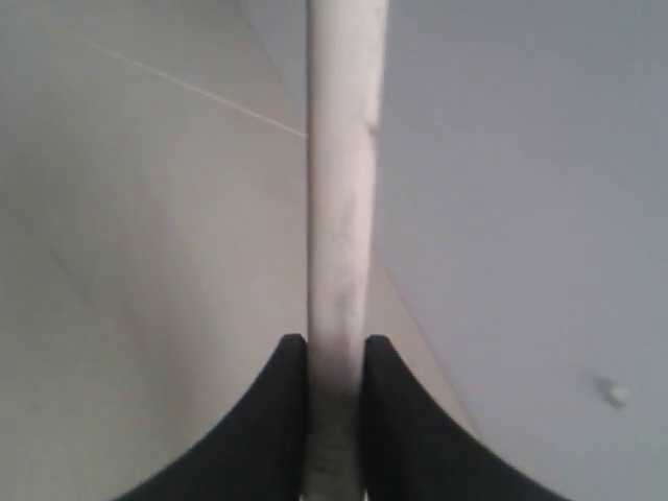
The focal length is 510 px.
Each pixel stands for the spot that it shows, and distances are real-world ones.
The spot at (596, 152) and the spot at (179, 395) sit about 365 millimetres from each other.
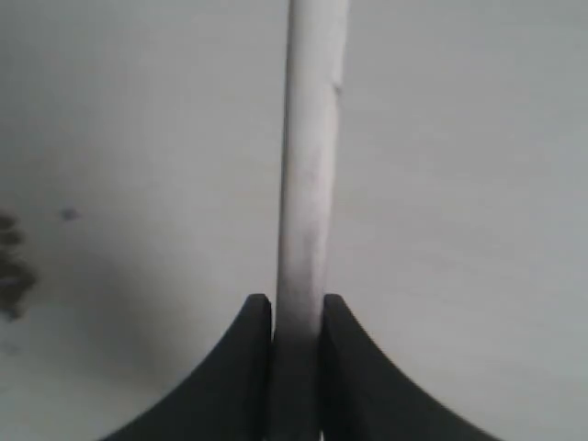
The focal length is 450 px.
The spot at (319, 73) and the spot at (373, 399) sit about 56 millimetres from each other.
